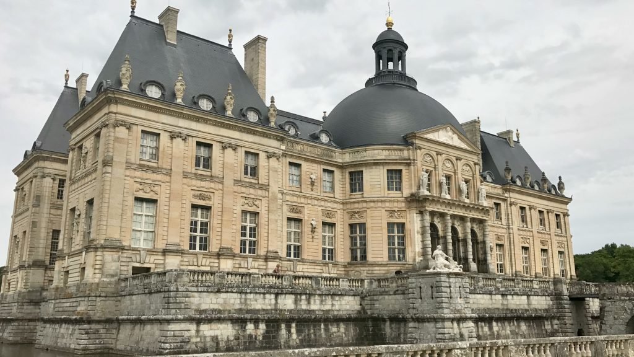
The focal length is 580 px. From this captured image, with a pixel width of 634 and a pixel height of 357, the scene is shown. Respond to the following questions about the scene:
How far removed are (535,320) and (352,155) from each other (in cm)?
1617

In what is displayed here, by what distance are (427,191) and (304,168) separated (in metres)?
8.82

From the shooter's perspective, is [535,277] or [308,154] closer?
[308,154]

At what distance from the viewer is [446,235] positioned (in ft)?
135

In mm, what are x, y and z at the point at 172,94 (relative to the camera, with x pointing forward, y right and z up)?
(34156, -8537, 4954)

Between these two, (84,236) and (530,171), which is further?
(530,171)

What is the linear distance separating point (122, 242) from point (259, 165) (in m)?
10.0

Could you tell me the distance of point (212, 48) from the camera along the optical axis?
130 feet

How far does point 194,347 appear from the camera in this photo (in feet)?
78.7

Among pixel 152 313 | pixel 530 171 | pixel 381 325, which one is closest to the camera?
pixel 152 313

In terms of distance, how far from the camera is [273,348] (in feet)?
86.6

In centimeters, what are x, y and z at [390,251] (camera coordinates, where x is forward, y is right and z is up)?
(3947, 505, -501)

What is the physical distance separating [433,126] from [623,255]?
4783 cm

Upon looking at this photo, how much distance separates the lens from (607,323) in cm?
3950

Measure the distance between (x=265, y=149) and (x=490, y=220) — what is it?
2446 centimetres

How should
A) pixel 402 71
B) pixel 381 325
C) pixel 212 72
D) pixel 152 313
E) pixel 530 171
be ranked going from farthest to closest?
1. pixel 530 171
2. pixel 402 71
3. pixel 212 72
4. pixel 381 325
5. pixel 152 313

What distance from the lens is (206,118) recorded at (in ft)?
112

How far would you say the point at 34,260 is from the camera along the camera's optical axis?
137 feet

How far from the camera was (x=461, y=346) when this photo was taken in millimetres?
14578

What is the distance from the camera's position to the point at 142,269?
30.6 metres

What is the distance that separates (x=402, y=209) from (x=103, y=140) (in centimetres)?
2002

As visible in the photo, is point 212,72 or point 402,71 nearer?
point 212,72

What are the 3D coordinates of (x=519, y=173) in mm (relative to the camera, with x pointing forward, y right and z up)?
(57219, 20058, 459)
